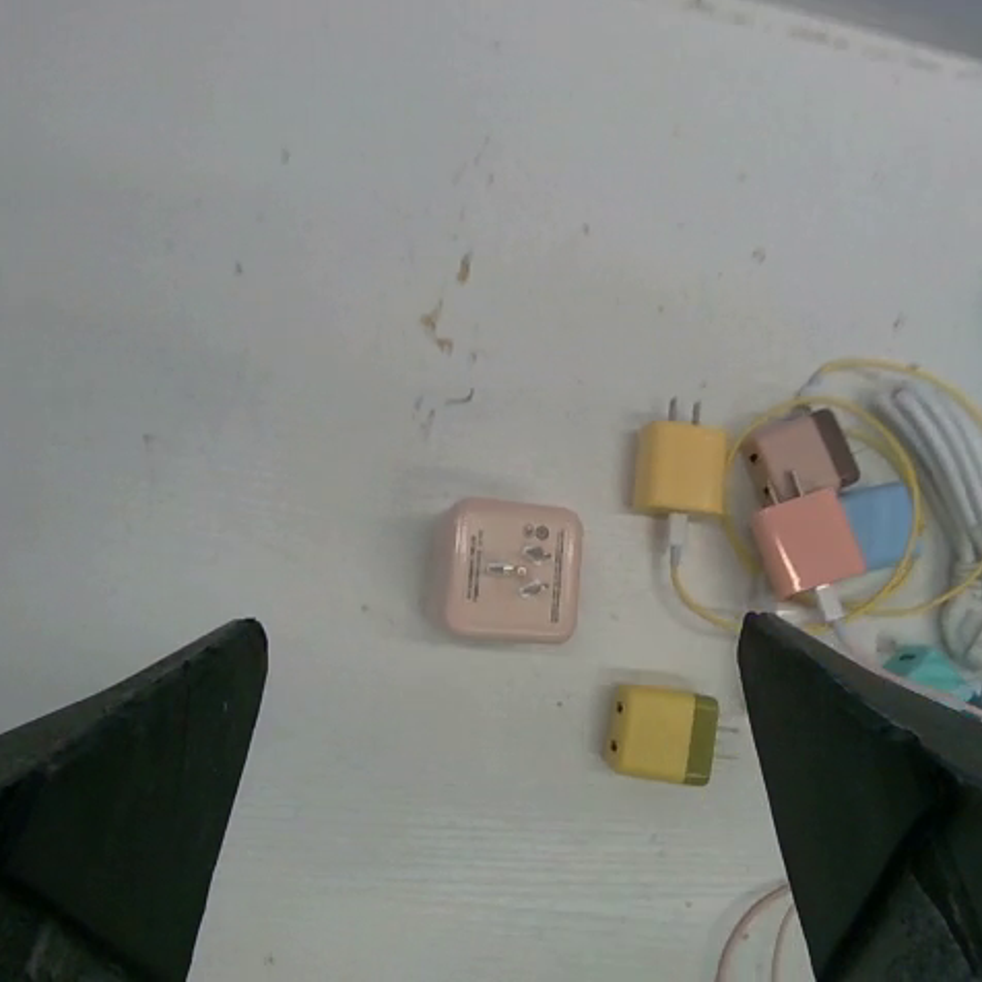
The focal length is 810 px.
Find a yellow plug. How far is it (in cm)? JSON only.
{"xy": [663, 729], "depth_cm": 36.3}
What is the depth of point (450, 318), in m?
0.396
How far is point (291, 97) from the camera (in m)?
0.395
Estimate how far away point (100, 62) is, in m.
0.378
